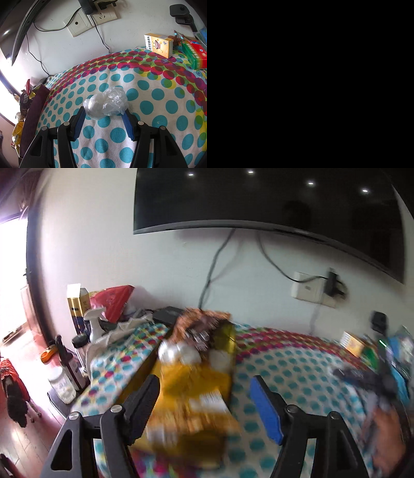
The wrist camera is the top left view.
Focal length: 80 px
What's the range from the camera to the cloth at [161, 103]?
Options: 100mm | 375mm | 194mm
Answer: 100mm
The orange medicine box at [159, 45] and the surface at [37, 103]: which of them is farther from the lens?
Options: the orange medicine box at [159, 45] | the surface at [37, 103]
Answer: the surface at [37, 103]
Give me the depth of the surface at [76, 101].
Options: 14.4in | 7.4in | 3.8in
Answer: 7.4in
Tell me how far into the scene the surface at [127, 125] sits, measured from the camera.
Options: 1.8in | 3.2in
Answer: 3.2in
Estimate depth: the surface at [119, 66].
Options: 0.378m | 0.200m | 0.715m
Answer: 0.200m
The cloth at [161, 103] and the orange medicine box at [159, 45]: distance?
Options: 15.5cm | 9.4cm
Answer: 15.5cm
